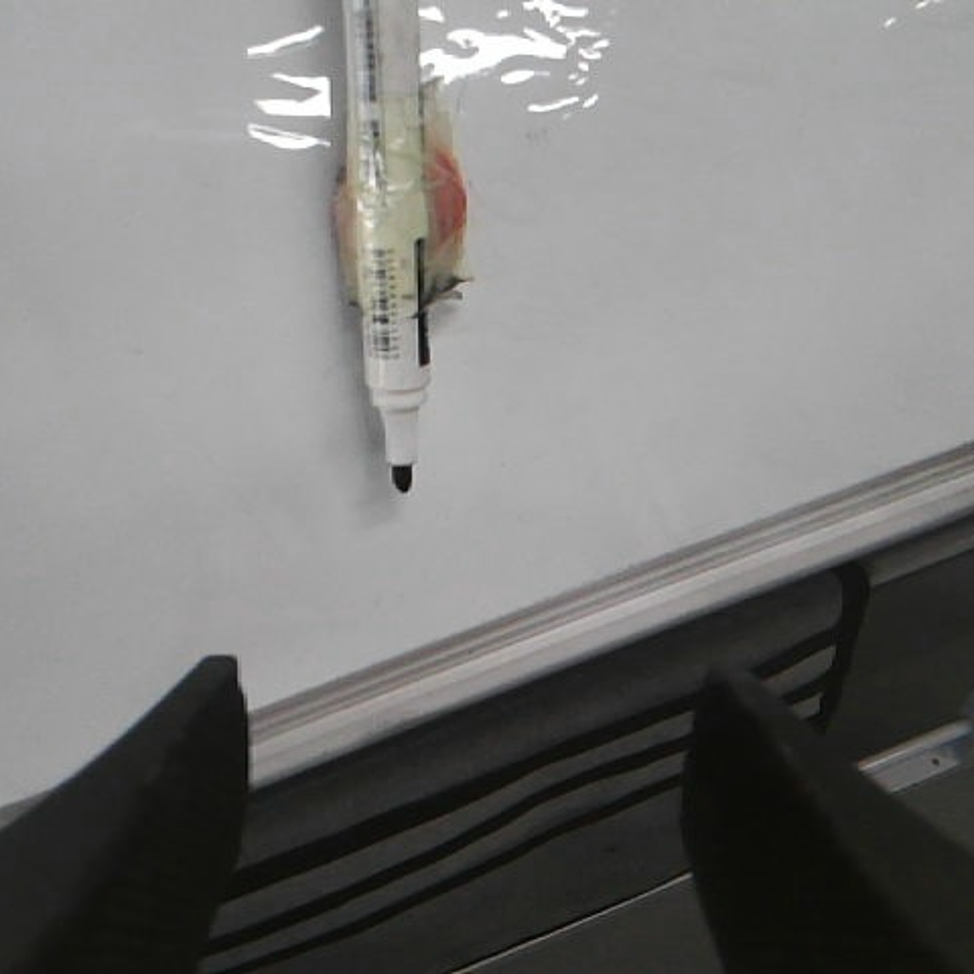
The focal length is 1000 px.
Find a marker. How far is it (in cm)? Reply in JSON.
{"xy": [384, 244], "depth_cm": 21.5}
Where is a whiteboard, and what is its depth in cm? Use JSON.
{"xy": [794, 305], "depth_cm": 26.3}
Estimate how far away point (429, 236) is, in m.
0.221
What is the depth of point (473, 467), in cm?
25.4
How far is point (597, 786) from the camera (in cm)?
43.3
